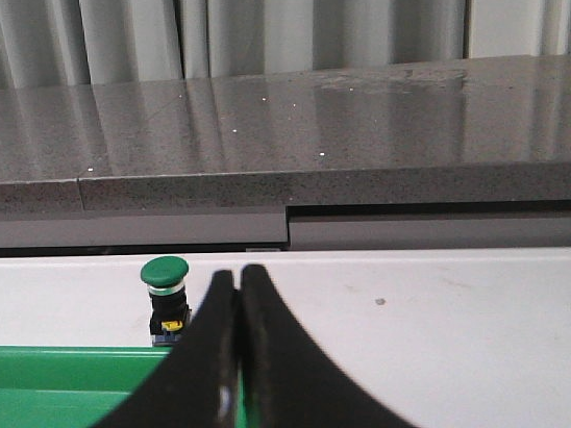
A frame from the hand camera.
the green button at (162, 272) width (real): 3.6 cm
